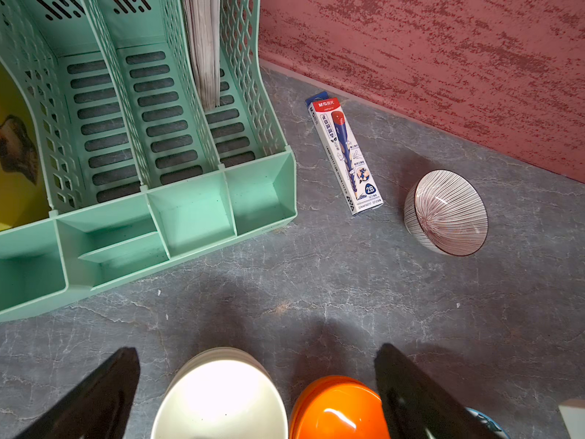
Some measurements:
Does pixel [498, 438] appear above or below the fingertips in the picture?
Pixel [498, 438] appears below the fingertips in the picture.

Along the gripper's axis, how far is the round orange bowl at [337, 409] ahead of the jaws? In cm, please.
8.8 centimetres more.

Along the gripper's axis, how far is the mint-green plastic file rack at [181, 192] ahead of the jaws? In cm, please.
19.1 centimetres more.

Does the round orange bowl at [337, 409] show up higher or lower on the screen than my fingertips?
The round orange bowl at [337, 409] is lower in the photo.

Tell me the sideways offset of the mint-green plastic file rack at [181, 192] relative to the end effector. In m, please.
That's 0.082 metres to the left.

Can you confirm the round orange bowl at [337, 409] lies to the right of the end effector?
Yep.

